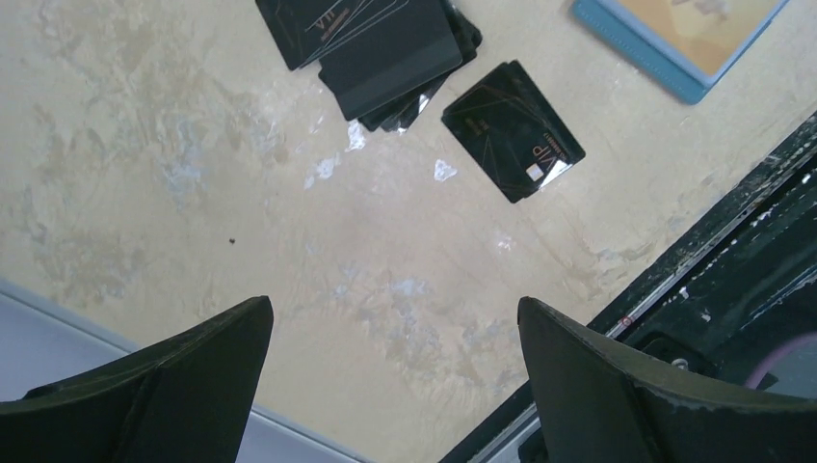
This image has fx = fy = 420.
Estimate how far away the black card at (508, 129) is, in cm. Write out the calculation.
Actual size ≈ 8.8 cm
Endpoints: (475, 85), (548, 182)
Size in the image = √((548 - 475)² + (182 - 85)²) = 121 px
Depth = focal length · actual size / size in the image = 420 · 8.8 / 121 = 30.5 cm
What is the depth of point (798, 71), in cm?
25.6
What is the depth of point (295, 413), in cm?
45.7
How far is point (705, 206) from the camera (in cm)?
30.1
